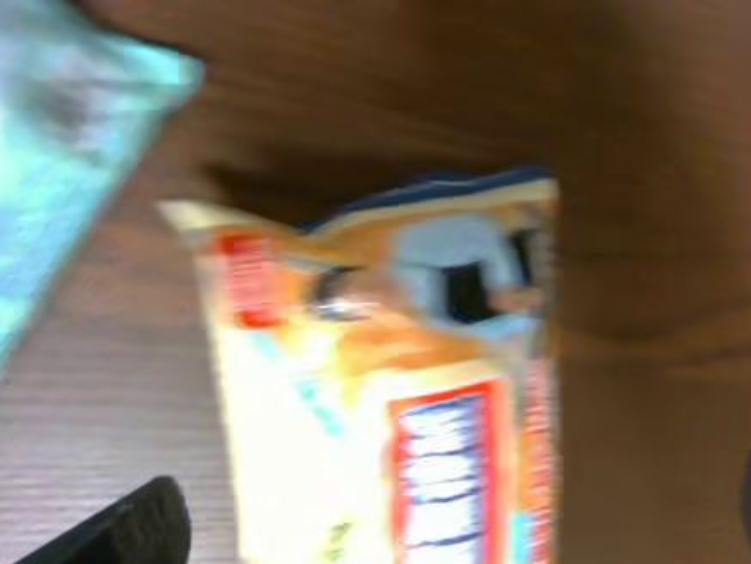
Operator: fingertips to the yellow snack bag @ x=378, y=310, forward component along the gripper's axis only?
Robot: 7.0 centimeters
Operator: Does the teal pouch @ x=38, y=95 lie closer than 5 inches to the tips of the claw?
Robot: nope
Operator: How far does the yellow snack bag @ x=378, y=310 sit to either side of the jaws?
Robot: left 2.0 centimeters
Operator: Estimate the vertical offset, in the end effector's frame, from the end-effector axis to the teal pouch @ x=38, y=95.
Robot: up 6.0 centimeters
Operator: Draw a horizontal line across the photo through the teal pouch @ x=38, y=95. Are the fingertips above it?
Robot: nope
